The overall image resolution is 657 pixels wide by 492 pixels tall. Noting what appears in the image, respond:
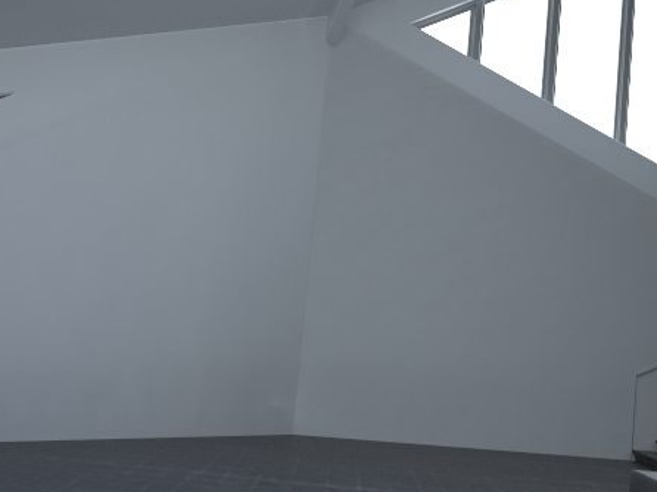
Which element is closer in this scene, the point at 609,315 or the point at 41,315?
the point at 41,315

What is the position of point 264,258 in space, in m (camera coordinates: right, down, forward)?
(-0.87, 0.16, 17.70)

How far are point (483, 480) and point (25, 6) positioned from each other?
715cm

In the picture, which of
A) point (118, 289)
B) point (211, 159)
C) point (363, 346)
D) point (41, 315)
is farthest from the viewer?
point (363, 346)

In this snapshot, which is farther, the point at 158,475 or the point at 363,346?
the point at 363,346

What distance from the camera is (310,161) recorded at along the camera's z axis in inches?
730

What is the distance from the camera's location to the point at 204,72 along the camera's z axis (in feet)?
53.7

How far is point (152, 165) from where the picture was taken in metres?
15.6

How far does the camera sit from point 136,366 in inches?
612

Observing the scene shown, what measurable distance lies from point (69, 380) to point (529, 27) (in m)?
9.71

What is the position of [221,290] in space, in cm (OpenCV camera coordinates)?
(-138, 57, 1692)

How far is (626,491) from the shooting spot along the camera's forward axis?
15.1 m

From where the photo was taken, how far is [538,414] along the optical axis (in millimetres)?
19509

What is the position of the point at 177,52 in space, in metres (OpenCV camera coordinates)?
(-1.87, -2.40, 16.01)

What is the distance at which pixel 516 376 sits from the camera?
19432 millimetres

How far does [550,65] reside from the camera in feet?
66.7

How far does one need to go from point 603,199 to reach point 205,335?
6.86 m

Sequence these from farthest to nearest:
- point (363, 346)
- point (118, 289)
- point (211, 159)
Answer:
point (363, 346), point (211, 159), point (118, 289)

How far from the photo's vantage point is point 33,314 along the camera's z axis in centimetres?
1406

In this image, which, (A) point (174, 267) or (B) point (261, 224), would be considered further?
(B) point (261, 224)

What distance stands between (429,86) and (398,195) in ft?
5.57

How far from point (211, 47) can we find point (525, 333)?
654 centimetres

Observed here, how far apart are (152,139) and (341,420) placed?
17.6 ft
